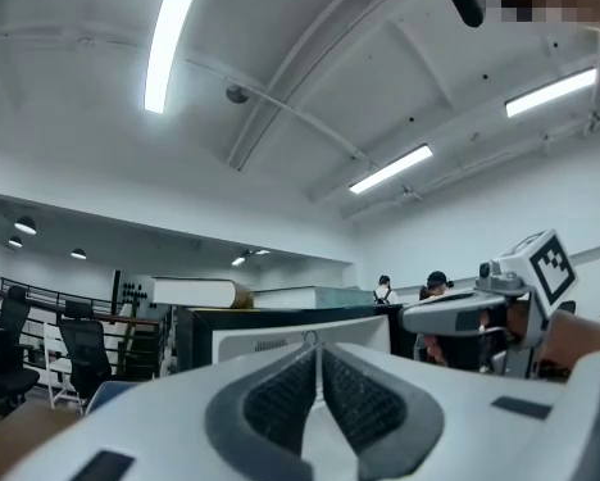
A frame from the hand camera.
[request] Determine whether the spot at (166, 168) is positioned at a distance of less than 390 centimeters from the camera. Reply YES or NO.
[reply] YES
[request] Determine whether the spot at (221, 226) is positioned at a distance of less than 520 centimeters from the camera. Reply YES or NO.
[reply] YES
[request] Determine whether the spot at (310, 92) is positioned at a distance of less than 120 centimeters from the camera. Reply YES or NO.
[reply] NO
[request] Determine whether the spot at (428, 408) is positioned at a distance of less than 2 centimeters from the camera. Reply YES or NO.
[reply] NO
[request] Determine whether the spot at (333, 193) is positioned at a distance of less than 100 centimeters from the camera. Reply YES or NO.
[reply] NO
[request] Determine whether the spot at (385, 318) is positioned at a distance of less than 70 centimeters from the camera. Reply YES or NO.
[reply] YES
